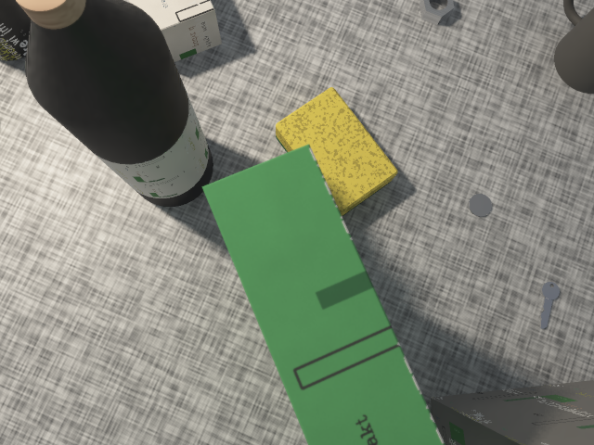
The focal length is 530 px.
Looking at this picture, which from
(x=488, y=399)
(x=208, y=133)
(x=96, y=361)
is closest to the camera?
(x=488, y=399)

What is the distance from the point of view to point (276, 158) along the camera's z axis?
248 mm

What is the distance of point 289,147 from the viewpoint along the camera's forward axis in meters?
0.541

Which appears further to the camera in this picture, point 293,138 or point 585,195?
point 585,195

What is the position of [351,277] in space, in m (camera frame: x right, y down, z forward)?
(0.024, 0.025, 0.240)

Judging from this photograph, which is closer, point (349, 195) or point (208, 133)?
point (349, 195)

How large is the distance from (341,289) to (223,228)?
60mm

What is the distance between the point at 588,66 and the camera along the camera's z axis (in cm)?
55.0

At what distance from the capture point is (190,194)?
1.742ft

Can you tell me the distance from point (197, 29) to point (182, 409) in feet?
1.240

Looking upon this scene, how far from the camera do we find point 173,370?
0.523 metres

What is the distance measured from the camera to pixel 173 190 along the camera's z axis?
0.493 metres

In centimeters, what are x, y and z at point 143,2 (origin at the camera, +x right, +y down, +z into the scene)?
(-15.0, -21.5, 51.9)

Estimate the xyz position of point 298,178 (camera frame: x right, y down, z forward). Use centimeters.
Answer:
(0.1, -2.0, 24.7)

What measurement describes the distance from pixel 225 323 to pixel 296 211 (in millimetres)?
316

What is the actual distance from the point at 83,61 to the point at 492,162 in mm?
433

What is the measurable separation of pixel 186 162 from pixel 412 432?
11.86 inches

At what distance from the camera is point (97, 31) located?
283mm

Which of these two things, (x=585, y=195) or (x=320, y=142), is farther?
(x=585, y=195)

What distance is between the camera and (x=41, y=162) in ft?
1.824

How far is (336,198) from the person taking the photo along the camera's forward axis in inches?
20.55

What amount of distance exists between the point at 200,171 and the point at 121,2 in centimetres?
20.4

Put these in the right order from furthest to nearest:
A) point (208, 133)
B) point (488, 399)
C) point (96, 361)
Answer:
point (208, 133) > point (96, 361) > point (488, 399)
